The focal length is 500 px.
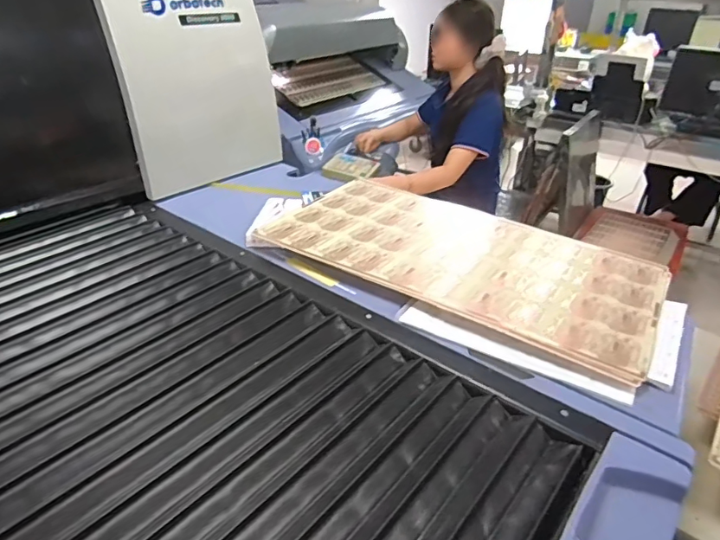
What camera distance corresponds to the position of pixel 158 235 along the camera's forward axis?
928 mm

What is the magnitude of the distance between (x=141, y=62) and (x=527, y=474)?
949mm

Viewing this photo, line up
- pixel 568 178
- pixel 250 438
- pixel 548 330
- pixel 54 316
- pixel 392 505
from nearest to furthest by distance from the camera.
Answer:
pixel 392 505
pixel 250 438
pixel 548 330
pixel 54 316
pixel 568 178

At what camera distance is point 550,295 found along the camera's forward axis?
2.420 ft

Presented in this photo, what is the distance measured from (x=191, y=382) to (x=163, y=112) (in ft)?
2.048

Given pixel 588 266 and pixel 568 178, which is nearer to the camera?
pixel 588 266

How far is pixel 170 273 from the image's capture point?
822 mm

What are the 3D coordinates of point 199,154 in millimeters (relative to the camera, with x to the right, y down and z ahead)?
(-345, -248, 1077)

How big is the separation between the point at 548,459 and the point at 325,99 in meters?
1.811

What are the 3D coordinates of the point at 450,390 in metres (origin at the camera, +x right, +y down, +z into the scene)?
(0.108, 0.145, 0.600)

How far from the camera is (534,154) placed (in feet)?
8.995

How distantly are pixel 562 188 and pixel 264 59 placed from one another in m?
1.670

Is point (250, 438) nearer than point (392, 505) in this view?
No

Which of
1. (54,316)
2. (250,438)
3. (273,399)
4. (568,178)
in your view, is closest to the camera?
(250,438)

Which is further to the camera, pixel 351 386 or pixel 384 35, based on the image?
pixel 384 35

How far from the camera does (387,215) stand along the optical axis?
0.940m

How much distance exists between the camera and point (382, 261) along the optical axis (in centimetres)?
80.0

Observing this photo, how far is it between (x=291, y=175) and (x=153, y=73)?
36.9 centimetres

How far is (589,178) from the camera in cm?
259.1

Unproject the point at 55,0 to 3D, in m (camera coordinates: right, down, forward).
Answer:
(-0.541, -0.479, 0.890)

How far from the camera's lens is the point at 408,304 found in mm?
718

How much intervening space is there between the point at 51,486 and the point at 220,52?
89.4cm

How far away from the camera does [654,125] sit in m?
2.457
